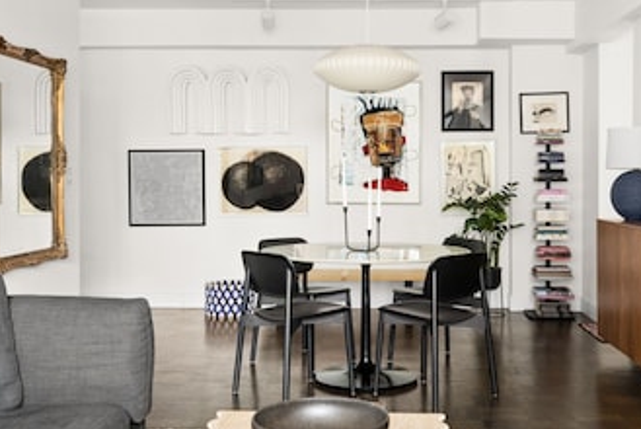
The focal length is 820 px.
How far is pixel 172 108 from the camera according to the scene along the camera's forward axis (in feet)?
26.3

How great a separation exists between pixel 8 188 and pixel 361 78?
6.76 feet

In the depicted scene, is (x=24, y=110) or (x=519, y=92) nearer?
(x=24, y=110)

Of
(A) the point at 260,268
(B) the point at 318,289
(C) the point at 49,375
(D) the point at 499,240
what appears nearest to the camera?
(C) the point at 49,375

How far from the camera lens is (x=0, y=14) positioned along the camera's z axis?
464 centimetres

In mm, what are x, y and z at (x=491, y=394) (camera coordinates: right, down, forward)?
(970, 1016, 4584)

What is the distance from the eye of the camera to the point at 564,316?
7140 millimetres

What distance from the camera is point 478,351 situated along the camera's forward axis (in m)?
5.78

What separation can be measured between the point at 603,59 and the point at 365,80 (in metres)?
3.15

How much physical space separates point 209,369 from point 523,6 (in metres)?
4.13

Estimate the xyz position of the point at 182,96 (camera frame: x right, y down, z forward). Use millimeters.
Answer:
(-1332, -1146, 7997)

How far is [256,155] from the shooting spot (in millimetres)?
7965

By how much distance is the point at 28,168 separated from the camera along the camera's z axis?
4.93 metres

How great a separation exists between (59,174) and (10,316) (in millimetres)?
2290

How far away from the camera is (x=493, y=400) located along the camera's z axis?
14.8 feet

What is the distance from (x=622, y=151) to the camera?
4.99 metres

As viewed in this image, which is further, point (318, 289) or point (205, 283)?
point (205, 283)

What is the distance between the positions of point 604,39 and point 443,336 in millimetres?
2762

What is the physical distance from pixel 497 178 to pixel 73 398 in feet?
17.6

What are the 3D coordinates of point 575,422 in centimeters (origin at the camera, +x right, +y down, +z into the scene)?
(130, 105, 411)

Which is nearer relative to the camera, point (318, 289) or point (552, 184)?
point (318, 289)

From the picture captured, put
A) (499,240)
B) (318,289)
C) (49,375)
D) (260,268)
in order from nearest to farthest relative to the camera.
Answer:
(49,375) < (260,268) < (318,289) < (499,240)

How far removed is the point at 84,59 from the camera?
811 cm
